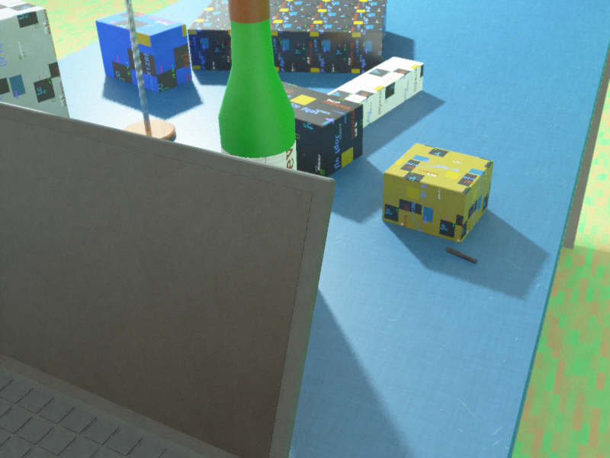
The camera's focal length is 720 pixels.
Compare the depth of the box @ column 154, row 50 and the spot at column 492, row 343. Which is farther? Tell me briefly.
The box @ column 154, row 50 is farther.
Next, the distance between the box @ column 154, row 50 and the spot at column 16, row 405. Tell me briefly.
Best guess: 57.8 cm.
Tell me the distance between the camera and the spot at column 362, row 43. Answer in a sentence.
The camera is 98.6 cm from the spot at column 362, row 43.
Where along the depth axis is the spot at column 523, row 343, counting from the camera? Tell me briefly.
About 53.5 cm.
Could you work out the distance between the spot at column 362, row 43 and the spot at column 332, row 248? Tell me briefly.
Around 44.0 cm.
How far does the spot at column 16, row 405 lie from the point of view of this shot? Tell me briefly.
Somewhere near 47.8 cm.
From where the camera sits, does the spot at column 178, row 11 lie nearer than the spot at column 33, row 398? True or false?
False.
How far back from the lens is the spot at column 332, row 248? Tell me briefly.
The depth is 64.6 cm.
